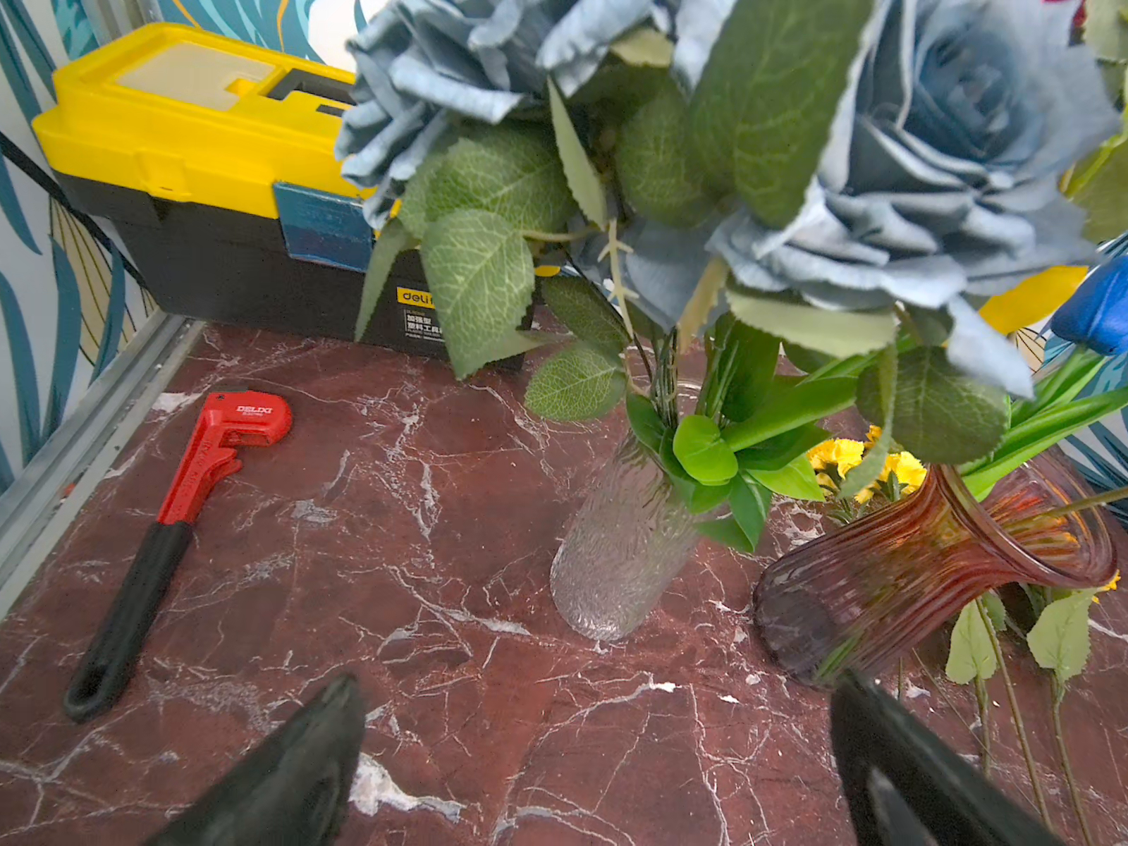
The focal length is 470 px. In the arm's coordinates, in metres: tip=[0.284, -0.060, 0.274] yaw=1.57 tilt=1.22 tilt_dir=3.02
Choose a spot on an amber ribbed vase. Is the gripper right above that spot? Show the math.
Amber ribbed vase: at (863, 591)
Going straight down, the gripper lands at: (462, 816)
Error right in the picture: about 0.238 m
Error up in the picture: about 0.109 m
Picture right, in the arm's axes = (cos(yaw), sin(yaw)) = (cos(1.57), sin(1.57)) = (0.001, 1.000)
Picture up, in the arm's axes = (-sin(yaw), cos(yaw)) = (-1.000, 0.001)
Move = error right * picture right + error up * picture up = 0.238 * (0.001, 1.000) + 0.109 * (-1.000, 0.001) = (-0.109, 0.238) m
Target = tip + move = (0.284, -0.060) + (-0.109, 0.238) = (0.175, 0.178) m
Length of the move = sqrt((-0.109)^2 + 0.238^2) = 0.262 m
Lined up (within 0.02 m)? 0.262 >= 0.02, so no
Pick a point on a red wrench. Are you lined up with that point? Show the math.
Red wrench: at (243, 418)
Going straight down, the gripper lands at: (462, 816)
Error right in the picture: about -0.212 m
Error up in the picture: about 0.226 m
Picture right, in the arm's axes = (cos(yaw), sin(yaw)) = (cos(1.57), sin(1.57)) = (0.001, 1.000)
Picture up, in the arm's axes = (-sin(yaw), cos(yaw)) = (-1.000, 0.001)
Move = error right * picture right + error up * picture up = -0.212 * (0.001, 1.000) + 0.226 * (-1.000, 0.001) = (-0.226, -0.212) m
Target = tip + move = (0.284, -0.060) + (-0.226, -0.212) = (0.058, -0.272) m
Length of the move = sqrt((-0.226)^2 + (-0.212)^2) = 0.310 m
Lined up (within 0.02 m)? 0.310 >= 0.02, so no
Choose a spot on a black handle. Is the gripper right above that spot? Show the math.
Black handle: at (102, 677)
Going straight down, the gripper lands at: (462, 816)
Error right in the picture: about -0.212 m
Error up in the picture: about 0.054 m
Picture right, in the arm's axes = (cos(yaw), sin(yaw)) = (cos(1.57), sin(1.57)) = (0.001, 1.000)
Picture up, in the arm's axes = (-sin(yaw), cos(yaw)) = (-1.000, 0.001)
Move = error right * picture right + error up * picture up = -0.212 * (0.001, 1.000) + 0.054 * (-1.000, 0.001) = (-0.054, -0.212) m
Target = tip + move = (0.284, -0.060) + (-0.054, -0.212) = (0.230, -0.272) m
Length of the move = sqrt((-0.054)^2 + (-0.212)^2) = 0.219 m
Lined up (within 0.02 m)? 0.219 >= 0.02, so no
